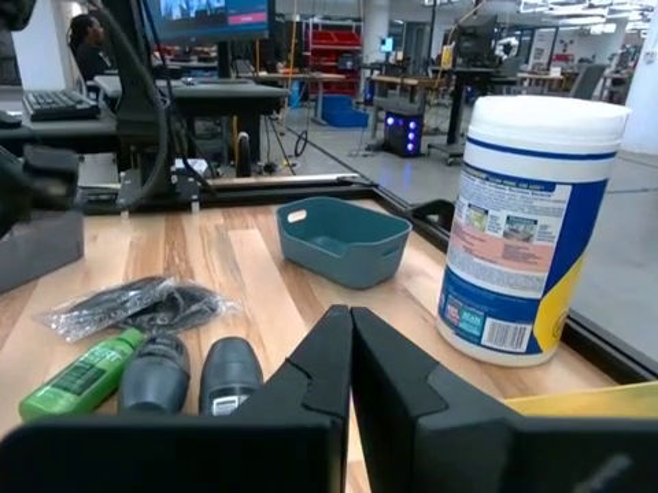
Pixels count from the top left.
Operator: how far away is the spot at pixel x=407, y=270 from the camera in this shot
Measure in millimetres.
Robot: 550 mm
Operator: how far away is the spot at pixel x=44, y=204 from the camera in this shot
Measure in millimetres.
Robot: 310 mm
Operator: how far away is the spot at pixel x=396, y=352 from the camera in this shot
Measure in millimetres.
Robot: 80 mm
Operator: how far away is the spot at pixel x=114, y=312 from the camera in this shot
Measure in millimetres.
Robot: 390 mm
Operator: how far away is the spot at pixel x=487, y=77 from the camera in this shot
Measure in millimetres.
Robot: 4913 mm
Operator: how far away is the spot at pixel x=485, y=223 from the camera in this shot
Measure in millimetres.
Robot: 350 mm
